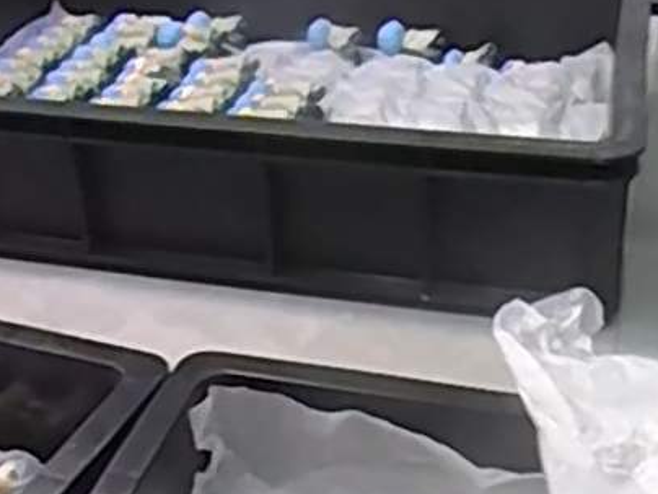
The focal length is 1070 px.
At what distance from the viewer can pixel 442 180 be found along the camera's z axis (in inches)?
24.87

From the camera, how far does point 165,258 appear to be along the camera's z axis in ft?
2.358

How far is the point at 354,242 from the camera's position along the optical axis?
67.0 cm

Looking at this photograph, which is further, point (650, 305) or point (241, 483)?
point (650, 305)

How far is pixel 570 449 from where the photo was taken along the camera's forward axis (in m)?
0.404

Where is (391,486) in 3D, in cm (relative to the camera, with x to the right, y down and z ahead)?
(2.8, 10.7, 48.0)

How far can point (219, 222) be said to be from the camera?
0.687m

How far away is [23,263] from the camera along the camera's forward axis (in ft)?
2.415

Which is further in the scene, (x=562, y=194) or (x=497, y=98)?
(x=497, y=98)

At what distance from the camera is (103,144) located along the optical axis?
26.23 inches

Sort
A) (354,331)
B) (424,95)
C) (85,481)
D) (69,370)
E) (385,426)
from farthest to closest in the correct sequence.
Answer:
(424,95), (354,331), (69,370), (385,426), (85,481)

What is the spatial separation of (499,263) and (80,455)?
304 millimetres

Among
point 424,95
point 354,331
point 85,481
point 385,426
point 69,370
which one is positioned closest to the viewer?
point 85,481

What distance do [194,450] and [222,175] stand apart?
0.229 m

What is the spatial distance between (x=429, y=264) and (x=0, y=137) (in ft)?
0.948

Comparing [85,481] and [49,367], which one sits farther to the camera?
[49,367]

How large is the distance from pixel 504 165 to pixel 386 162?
0.228 ft

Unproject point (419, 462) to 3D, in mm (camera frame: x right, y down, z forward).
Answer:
(39, 94, 469)

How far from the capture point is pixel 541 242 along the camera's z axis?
631 mm

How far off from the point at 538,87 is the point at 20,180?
1.374 ft

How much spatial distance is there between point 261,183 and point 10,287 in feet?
0.679

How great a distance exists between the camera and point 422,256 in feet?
2.161

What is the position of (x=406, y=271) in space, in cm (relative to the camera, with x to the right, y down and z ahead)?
(4.8, 1.5, 66.8)
